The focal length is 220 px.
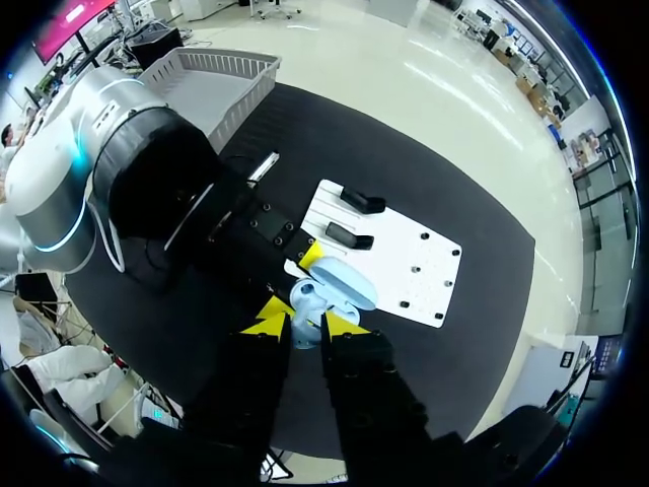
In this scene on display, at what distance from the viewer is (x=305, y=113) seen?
36.3cm

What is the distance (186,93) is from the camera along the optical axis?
35.9 cm

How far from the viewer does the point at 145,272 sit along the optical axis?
0.281 m

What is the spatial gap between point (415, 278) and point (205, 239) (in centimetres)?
31.0

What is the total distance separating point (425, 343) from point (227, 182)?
0.378 meters

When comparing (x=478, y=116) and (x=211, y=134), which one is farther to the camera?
(x=478, y=116)

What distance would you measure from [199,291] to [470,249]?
1.618 ft

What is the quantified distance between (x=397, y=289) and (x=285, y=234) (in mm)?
242

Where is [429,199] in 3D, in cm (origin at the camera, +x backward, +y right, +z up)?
(-35.2, 21.7, 7.0)

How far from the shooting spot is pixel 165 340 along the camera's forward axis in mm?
266

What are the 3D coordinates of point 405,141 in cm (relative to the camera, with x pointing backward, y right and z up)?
(-37.3, 18.6, 19.3)

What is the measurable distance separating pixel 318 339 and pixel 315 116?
1.258 ft

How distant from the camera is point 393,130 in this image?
1.235 feet

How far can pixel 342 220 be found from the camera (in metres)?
0.323

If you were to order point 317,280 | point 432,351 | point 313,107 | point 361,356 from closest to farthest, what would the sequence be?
1. point 361,356
2. point 317,280
3. point 432,351
4. point 313,107

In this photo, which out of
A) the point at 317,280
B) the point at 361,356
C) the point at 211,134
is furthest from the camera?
the point at 211,134

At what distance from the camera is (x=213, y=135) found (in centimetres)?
27.8

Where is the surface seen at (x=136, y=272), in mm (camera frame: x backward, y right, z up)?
(-279, -309, -62)

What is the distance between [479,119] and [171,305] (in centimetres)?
90.6

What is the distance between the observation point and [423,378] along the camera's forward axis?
291mm

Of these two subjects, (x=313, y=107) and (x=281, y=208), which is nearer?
(x=281, y=208)

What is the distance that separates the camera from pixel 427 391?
11.26 inches

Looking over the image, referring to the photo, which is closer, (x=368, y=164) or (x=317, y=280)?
(x=317, y=280)
